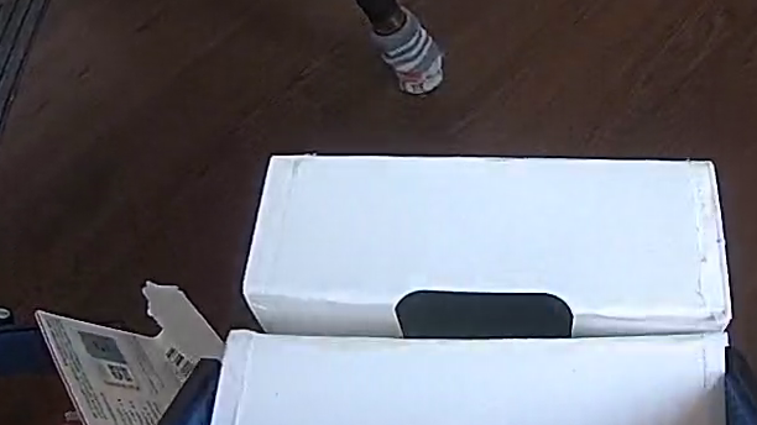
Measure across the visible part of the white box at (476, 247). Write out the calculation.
Actual size: about 7.3 cm
Edges: (252, 245), (724, 250)
Size in the image = sqrt((724 - 252)^2 + (250 - 245)^2) = 472 px
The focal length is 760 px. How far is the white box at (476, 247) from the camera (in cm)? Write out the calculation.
Depth = focal length * actual size / size in the image = 760 * 7.3 / 472 = 11.8 cm
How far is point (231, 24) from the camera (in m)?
0.865
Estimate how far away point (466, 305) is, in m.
0.108
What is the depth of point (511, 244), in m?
0.111
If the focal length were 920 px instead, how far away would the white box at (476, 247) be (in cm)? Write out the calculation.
Depth = focal length * actual size / size in the image = 920 * 7.3 / 472 = 14.2 cm
